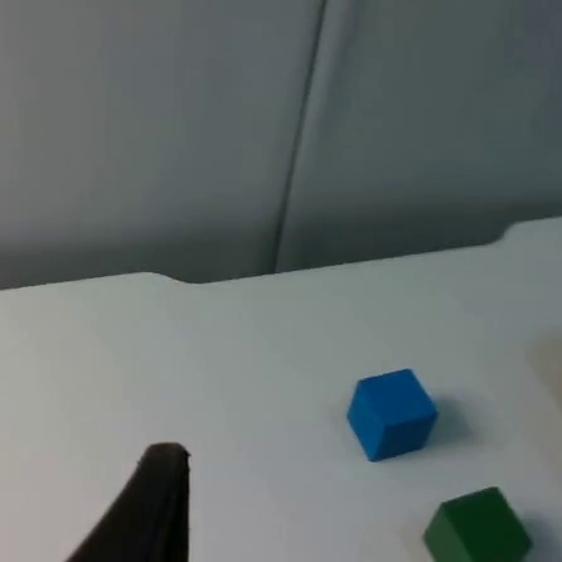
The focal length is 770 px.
**Question:** For the blue cube near (391,413), is its width over 4 centimetres?
(A) Yes
(B) No
**Answer:** A

**Question:** Please compute the straight-line distance between the green cube near (475,527) and the blue cube near (391,413).
(A) 10.4 centimetres
(B) 38.2 centimetres
(C) 24.8 centimetres
(D) 16.1 centimetres
**Answer:** A

